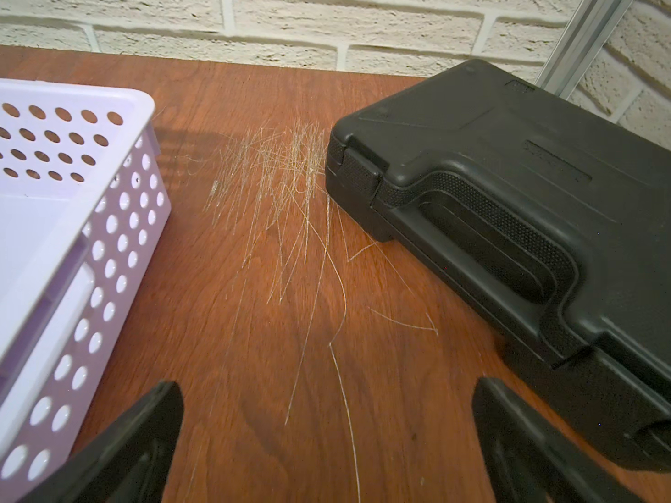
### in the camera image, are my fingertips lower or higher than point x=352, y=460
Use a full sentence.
In the camera image, the fingertips appear higher than point x=352, y=460.

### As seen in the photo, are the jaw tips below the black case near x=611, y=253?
Yes.

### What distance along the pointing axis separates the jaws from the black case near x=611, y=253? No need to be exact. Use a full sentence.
For the fingertips to be even with the black case near x=611, y=253, the arm must advance 64 millimeters.

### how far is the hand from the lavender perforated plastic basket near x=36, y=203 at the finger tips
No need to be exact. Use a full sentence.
The lavender perforated plastic basket lies roughly 238 millimeters from the fingertips.

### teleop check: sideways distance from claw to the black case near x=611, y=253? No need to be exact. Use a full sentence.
I need to move sideways to line up with the black case near x=611, y=253, and the move is 133 millimeters to the right.

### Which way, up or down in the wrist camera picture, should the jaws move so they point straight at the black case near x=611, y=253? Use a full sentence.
In image space, the end effector points at the black case near x=611, y=253 after moving up.

